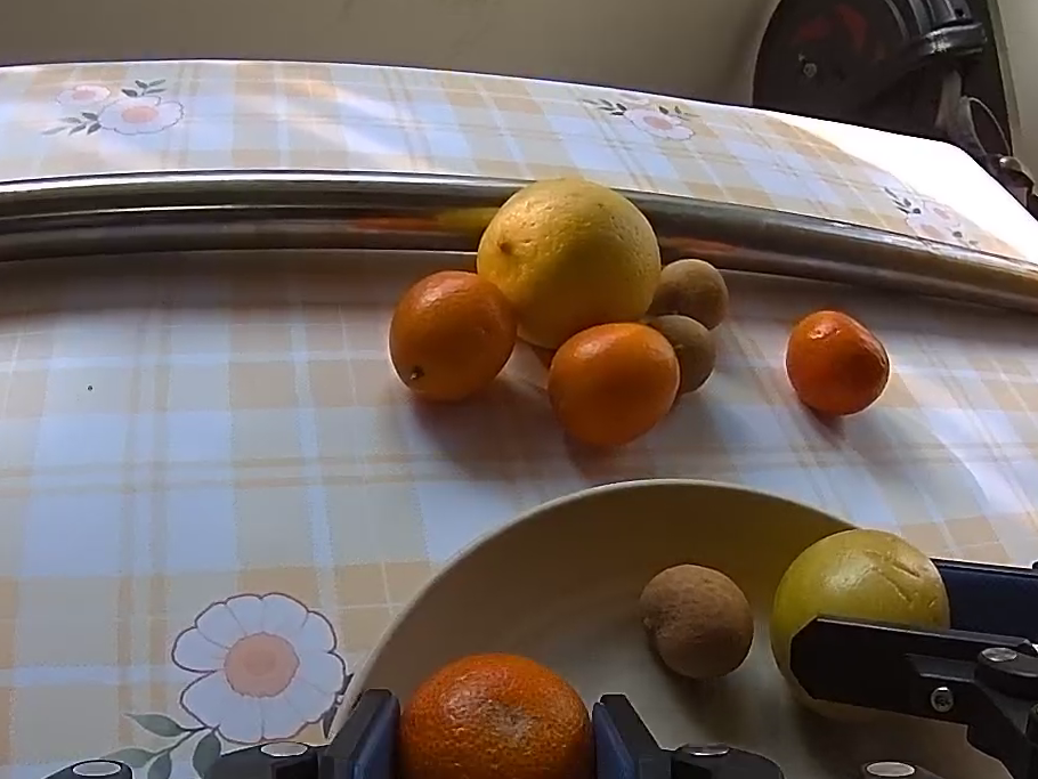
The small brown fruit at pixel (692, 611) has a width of 25 mm.
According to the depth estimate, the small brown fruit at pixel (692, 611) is 198 mm from the camera.
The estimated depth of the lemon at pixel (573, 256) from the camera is 242 mm.
